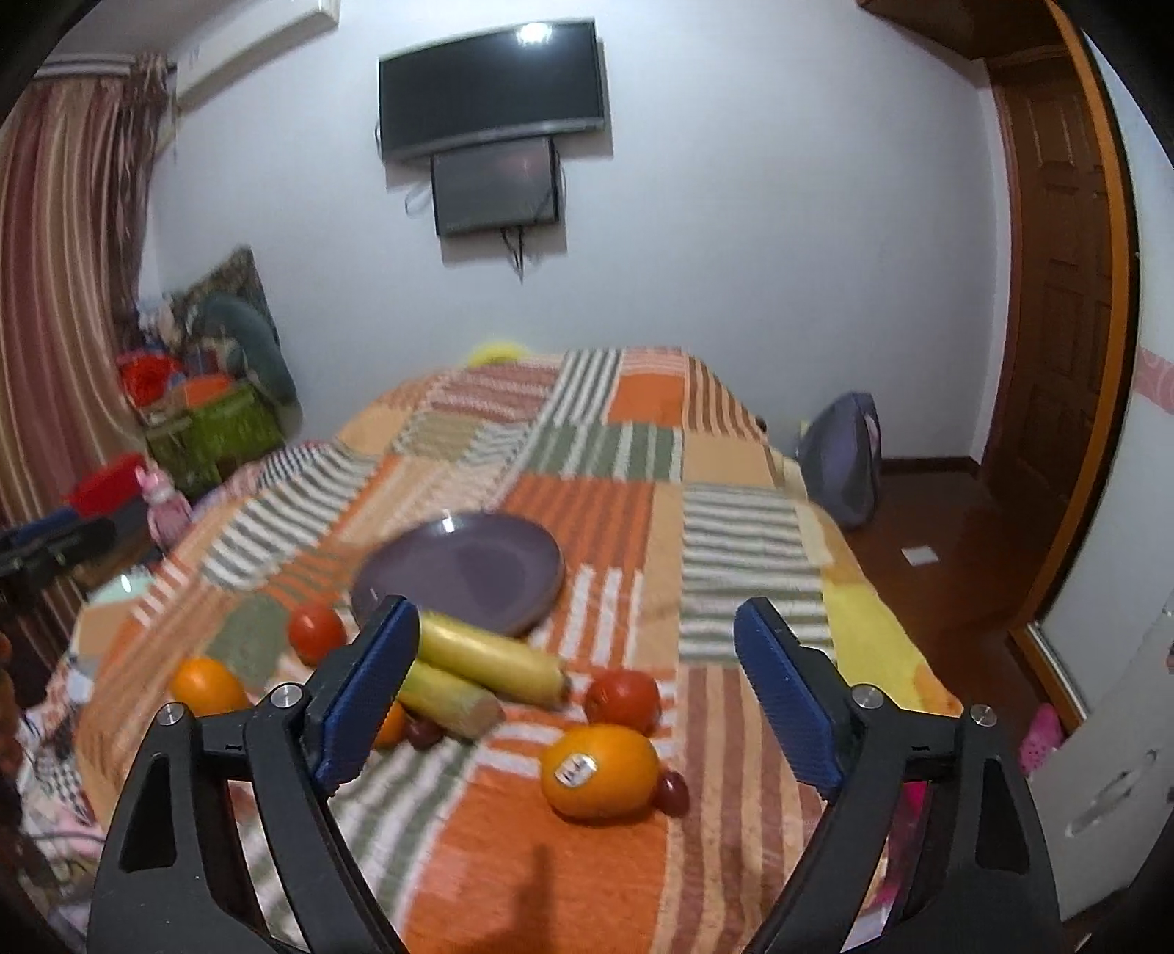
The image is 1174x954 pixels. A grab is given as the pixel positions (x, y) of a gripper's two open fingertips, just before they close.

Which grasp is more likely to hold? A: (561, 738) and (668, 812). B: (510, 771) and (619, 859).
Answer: A

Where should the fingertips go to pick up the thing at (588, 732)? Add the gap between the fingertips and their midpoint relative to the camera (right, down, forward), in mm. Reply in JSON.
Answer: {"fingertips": [[529, 778], [667, 776]], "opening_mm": 74, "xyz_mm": [13, 155, 204]}

